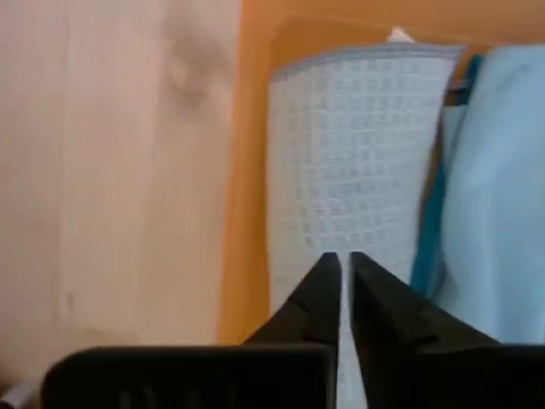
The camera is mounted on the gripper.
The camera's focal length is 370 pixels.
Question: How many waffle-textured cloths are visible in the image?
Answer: One waffle-textured cloth is visible.

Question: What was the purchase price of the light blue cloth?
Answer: The purchase price of the light blue cloth cannot be determined from the photo.

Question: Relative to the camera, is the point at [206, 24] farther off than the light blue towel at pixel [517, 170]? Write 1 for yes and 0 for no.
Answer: 1

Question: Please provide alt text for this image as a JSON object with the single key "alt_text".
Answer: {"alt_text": "A black gripper above folded cloths, one pale and waffle-textured and another light blue, on an orange surface beside pale wood."}

